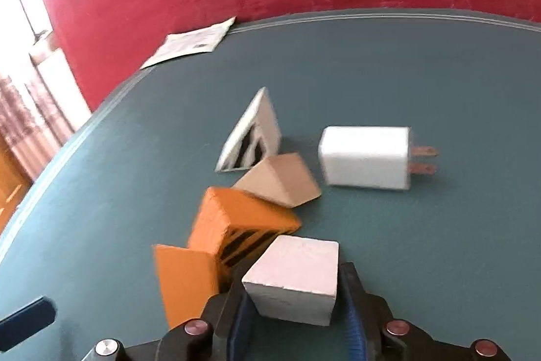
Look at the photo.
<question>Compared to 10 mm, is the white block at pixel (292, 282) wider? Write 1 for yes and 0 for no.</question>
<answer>1</answer>
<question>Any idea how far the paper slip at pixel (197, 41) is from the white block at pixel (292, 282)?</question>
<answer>~420 mm</answer>
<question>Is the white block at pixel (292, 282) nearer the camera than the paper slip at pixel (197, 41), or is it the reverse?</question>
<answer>the white block</answer>
